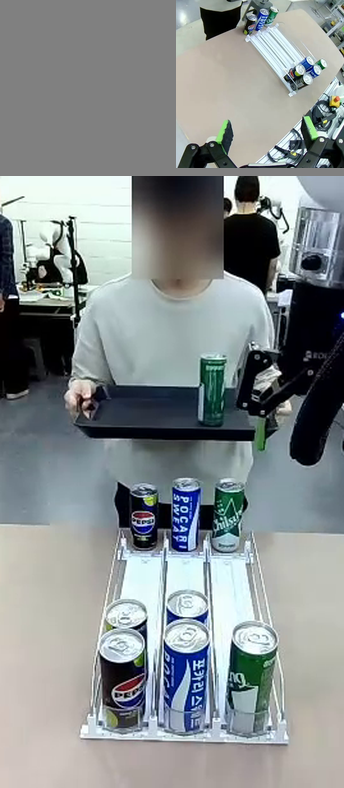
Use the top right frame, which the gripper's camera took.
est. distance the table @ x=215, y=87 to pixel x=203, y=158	459 millimeters
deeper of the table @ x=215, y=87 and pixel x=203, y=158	the table @ x=215, y=87
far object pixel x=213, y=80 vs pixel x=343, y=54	pixel x=343, y=54
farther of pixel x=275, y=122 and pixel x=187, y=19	pixel x=187, y=19
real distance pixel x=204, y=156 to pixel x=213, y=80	475 millimeters
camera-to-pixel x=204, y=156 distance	90 millimeters
